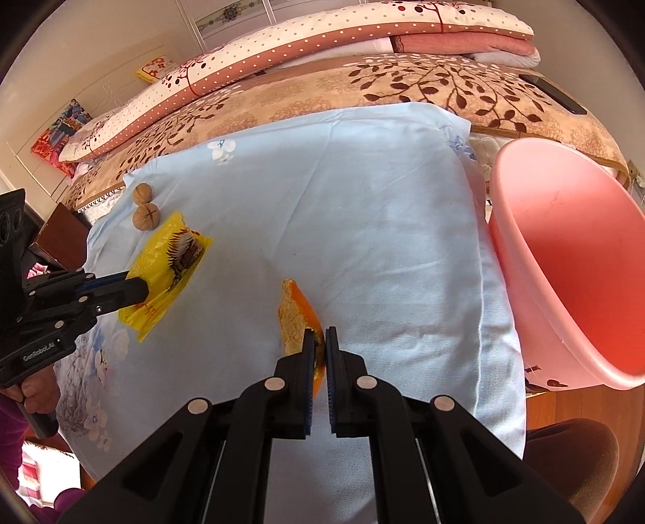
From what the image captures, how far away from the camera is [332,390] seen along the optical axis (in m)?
0.08

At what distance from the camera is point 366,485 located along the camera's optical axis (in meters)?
0.09

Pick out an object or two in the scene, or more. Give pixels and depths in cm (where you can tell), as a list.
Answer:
- orange peel (296, 319): 13.0 cm
- sheet (363, 202): 18.7 cm
- pink bin (573, 250)
- wrapper (169, 258): 14.8 cm

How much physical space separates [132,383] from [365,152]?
29.7 centimetres

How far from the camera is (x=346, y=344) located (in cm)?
13.5

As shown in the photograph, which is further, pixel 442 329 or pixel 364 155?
pixel 364 155

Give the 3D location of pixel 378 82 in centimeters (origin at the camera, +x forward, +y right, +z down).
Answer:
(28.6, 8.8, -28.8)

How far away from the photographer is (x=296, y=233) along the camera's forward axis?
0.610ft

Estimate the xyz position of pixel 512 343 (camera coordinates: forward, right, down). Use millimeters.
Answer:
(100, 103, 37)

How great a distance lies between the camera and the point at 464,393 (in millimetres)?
97

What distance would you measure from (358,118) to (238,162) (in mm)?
149

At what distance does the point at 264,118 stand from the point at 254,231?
245mm

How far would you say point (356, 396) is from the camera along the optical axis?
0.243 feet

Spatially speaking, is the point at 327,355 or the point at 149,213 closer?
the point at 327,355

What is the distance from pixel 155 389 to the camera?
0.14 m

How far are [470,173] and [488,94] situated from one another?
0.724 feet

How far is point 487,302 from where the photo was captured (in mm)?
114

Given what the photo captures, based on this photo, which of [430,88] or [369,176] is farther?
[430,88]
